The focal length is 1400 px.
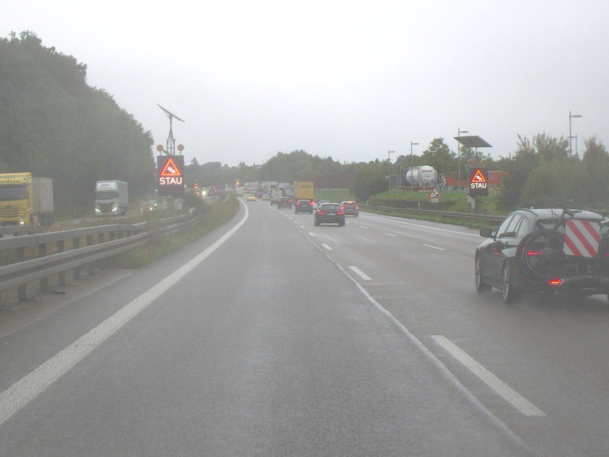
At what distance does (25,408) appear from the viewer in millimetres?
10401

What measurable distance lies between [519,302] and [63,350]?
6980 millimetres

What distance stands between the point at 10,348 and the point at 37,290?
6309 millimetres

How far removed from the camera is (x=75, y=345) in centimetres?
1492

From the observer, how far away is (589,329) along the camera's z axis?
1810cm

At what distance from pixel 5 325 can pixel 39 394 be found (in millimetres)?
6429

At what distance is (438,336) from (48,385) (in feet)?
19.1

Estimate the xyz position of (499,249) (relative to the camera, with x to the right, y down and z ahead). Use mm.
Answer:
(2632, 278, 18883)

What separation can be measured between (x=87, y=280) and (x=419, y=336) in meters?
11.9

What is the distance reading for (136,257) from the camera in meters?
32.5

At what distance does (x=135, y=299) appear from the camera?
72.4 ft

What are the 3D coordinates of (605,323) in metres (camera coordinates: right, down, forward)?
(3.53, 1.11, 16.46)

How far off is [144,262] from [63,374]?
19.8 meters

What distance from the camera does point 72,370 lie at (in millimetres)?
12721

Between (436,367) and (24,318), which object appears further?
(24,318)

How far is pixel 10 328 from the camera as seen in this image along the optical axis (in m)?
17.0

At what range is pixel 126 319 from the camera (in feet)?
60.2

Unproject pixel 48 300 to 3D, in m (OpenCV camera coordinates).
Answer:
(-3.99, 1.11, 21.82)

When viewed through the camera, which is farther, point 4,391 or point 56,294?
point 56,294

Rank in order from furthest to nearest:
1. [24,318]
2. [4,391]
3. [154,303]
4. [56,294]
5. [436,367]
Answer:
1. [56,294]
2. [154,303]
3. [24,318]
4. [436,367]
5. [4,391]

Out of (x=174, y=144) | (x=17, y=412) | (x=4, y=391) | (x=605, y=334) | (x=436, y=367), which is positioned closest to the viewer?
(x=17, y=412)

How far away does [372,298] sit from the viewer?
73.5 feet
